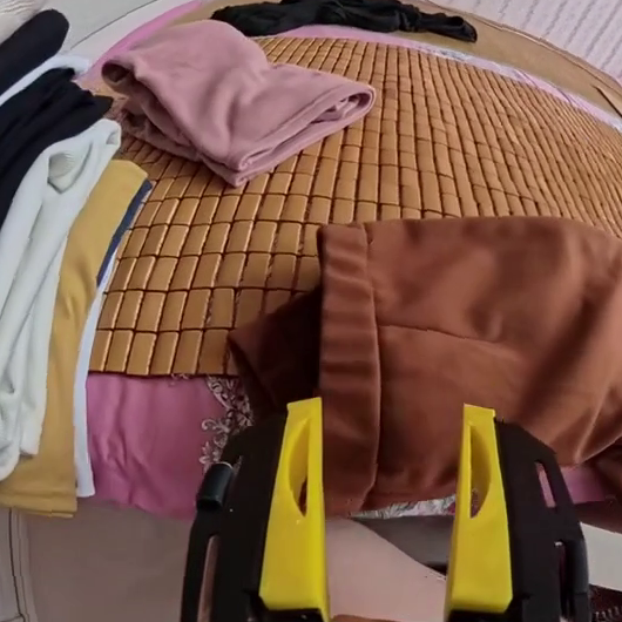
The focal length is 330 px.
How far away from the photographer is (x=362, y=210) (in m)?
0.36

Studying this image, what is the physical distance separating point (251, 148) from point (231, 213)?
0.08 meters

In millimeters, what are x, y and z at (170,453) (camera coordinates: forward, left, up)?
(253, 123, -110)

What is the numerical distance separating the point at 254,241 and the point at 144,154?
0.28 metres

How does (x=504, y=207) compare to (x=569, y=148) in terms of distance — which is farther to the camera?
(x=569, y=148)

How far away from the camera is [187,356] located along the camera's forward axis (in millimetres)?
282

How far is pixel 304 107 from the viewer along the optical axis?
40.2 cm

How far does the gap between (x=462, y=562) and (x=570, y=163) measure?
0.71 metres

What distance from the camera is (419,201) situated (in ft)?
1.22

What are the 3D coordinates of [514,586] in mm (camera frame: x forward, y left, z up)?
(42, -40, -55)

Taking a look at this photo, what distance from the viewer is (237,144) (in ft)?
1.24

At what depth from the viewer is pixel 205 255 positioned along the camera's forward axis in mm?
335

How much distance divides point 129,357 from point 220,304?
9.7 centimetres

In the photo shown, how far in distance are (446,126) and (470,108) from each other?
12.3 cm

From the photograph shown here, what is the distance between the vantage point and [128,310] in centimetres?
31.2

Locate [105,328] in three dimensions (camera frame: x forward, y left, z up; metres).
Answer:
(0.306, 0.206, -0.005)

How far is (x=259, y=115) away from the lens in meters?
0.39

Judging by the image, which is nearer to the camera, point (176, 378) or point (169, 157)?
point (176, 378)

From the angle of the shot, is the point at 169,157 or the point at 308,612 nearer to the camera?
the point at 308,612

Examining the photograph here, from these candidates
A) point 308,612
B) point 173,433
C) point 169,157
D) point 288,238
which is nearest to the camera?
point 308,612

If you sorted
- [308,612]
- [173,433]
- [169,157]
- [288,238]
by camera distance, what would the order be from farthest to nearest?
[169,157] > [288,238] > [173,433] > [308,612]

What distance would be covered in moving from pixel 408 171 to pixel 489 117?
306mm

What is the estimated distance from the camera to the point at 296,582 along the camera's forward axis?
54 mm
